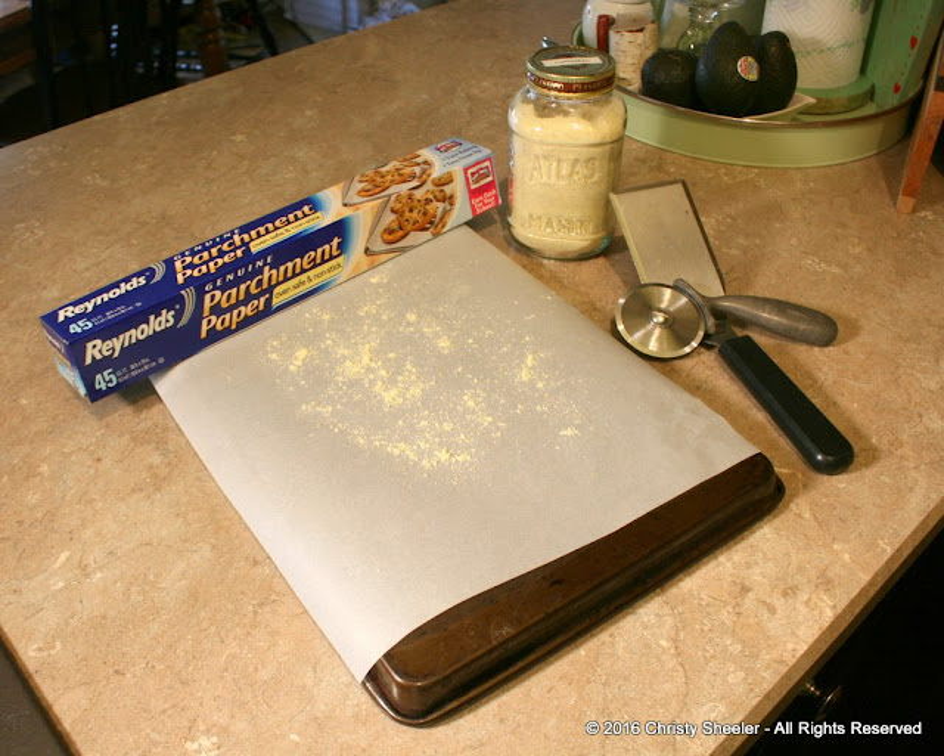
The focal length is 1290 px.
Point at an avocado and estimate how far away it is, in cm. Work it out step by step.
Pixel: (727, 71)
Edges: (727, 114), (729, 21)
Size in pixels = √((729 − 727)² + (114 − 21)²) = 93 px
True size ≈ 7.1 cm
Depth = focal length × true size / size in pixels = 1290 × 7.1 / 93 = 98.5 cm
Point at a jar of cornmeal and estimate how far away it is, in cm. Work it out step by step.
Pixel: (565, 152)
Edges: (558, 259), (573, 47)
Size in pixels = √((573 − 558)² + (259 − 47)²) = 213 px
True size ≈ 14.7 cm
Depth = focal length × true size / size in pixels = 1290 × 14.7 / 213 = 89.0 cm
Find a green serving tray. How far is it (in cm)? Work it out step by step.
Pixel: (766, 133)
Edges: (627, 124), (899, 139)
Size in pixels = √((899 − 627)² + (139 − 124)²) = 272 px
True size ≈ 22.1 cm
Depth = focal length × true size / size in pixels = 1290 × 22.1 / 272 = 104.8 cm
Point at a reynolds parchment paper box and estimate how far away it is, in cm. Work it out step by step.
Pixel: (266, 267)
Edges: (58, 361), (491, 161)
Size in pixels = √((491 − 58)² + (361 − 161)²) = 477 px
True size ≈ 31.7 cm
Depth = focal length × true size / size in pixels = 1290 × 31.7 / 477 = 85.7 cm
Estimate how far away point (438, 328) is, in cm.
86.2
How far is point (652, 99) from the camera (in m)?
1.05
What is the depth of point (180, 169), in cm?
106.1
